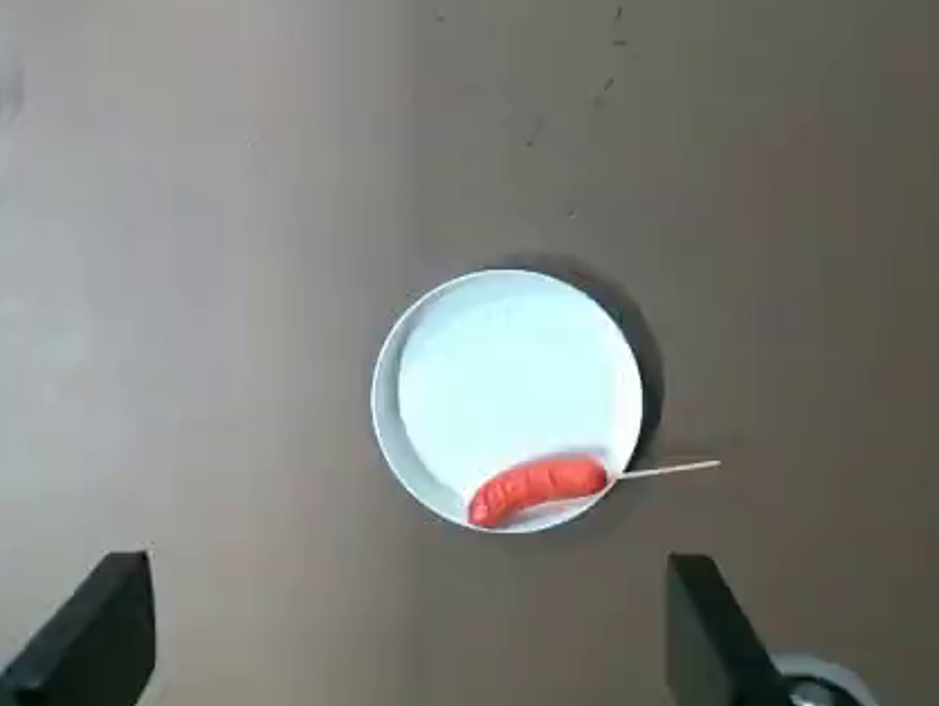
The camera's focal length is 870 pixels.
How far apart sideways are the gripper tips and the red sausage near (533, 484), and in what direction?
right: 54 mm
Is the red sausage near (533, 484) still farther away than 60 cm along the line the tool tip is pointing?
no
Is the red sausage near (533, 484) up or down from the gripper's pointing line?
down
